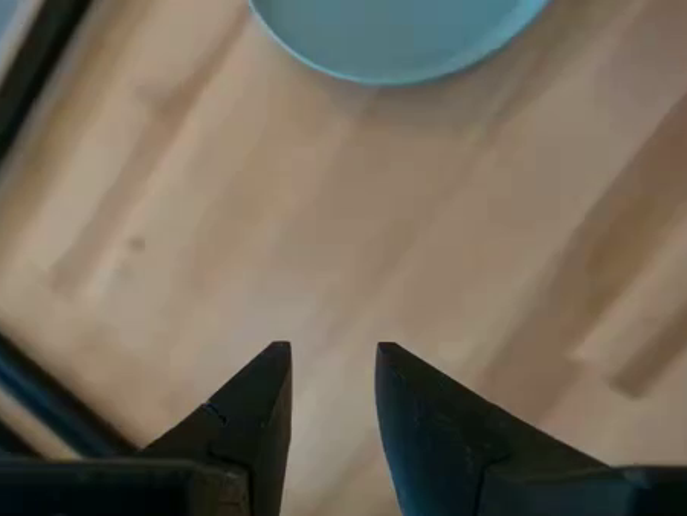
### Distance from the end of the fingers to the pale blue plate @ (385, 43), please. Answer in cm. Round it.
24 cm

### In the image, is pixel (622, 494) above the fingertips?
no

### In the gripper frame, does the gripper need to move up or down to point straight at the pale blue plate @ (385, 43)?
up

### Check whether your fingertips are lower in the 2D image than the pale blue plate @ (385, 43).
yes

